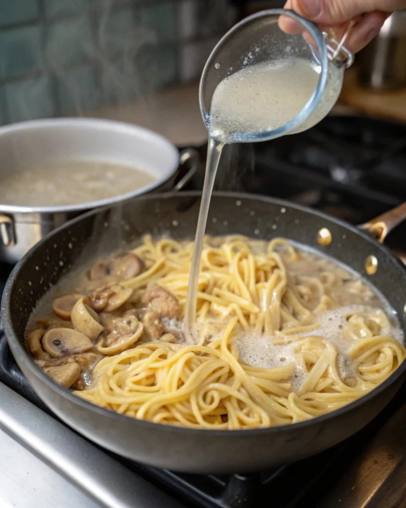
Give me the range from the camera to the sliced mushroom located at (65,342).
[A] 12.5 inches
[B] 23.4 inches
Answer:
B
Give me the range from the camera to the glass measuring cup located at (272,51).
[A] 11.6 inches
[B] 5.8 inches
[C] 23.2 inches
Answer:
C
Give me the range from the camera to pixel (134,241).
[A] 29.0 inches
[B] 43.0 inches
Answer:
A
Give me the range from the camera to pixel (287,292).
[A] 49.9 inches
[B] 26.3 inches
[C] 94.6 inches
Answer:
B
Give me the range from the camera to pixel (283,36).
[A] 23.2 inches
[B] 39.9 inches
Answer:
A
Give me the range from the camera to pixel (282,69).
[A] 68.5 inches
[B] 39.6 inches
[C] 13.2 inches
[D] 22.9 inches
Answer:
D
